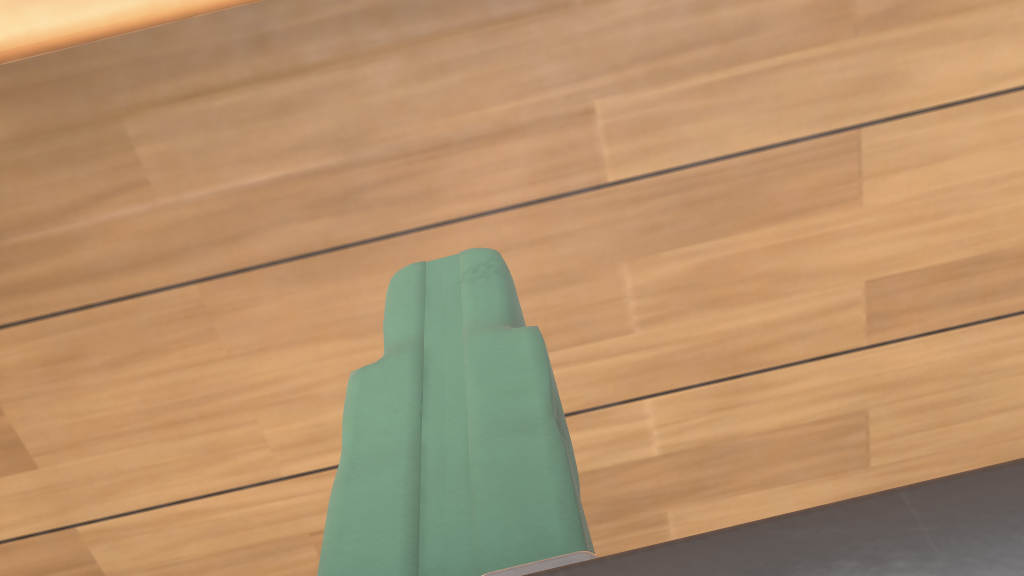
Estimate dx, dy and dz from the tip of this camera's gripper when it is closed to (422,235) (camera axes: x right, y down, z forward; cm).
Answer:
(-12.3, -8.0, 114.0)

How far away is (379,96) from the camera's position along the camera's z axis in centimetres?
119.1

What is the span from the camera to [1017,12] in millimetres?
1202

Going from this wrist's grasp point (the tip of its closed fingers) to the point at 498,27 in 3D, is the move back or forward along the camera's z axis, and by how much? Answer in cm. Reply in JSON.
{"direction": "forward", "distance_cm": 100.7}

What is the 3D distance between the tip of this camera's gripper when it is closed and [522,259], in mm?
1172

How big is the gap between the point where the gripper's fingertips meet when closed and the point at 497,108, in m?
1.088

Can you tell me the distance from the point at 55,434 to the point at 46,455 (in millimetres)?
48

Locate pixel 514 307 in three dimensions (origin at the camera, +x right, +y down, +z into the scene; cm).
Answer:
(0.0, 0.3, 13.3)

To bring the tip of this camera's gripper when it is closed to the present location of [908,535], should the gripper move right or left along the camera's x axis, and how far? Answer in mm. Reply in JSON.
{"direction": "right", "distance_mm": 37}

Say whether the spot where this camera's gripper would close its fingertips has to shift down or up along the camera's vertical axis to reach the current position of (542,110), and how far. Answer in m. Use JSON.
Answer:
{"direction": "up", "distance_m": 0.250}

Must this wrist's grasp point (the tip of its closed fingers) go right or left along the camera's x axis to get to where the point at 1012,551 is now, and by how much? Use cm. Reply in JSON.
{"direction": "right", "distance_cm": 4.2}

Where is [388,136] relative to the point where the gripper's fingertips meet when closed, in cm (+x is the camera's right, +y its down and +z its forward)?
(-16.3, -21.4, 106.5)

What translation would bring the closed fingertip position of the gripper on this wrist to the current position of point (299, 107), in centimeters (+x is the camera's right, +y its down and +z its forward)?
(-28.0, -24.8, 103.7)

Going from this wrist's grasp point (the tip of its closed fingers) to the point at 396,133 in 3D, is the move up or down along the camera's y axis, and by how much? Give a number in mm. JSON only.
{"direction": "up", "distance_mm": 218}

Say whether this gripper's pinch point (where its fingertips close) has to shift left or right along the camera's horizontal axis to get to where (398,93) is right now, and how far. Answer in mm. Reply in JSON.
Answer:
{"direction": "left", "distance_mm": 145}

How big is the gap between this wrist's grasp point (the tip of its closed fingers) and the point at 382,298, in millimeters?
1199

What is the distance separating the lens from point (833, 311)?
4.624 feet

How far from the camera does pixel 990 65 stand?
1.235 metres

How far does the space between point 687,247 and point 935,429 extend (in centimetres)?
60.7

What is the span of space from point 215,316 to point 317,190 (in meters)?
0.265
